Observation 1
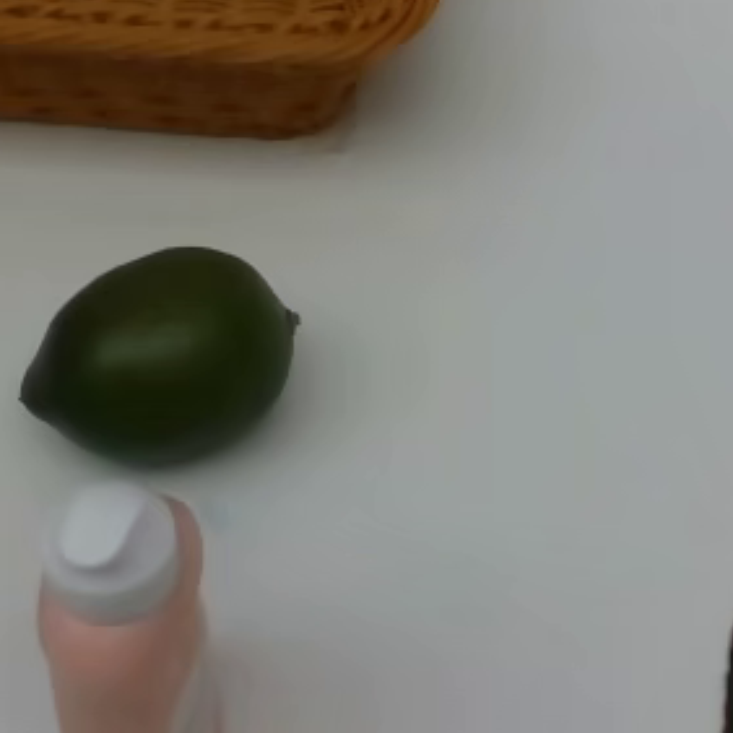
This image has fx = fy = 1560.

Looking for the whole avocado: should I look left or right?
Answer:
left
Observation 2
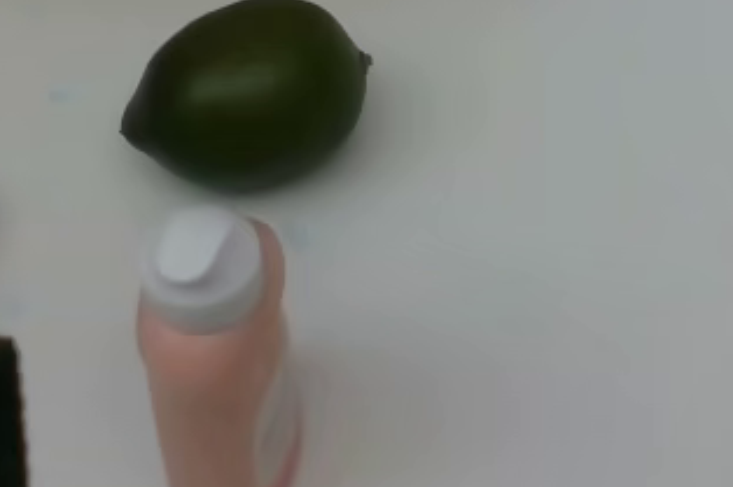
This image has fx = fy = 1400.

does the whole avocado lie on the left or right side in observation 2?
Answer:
left
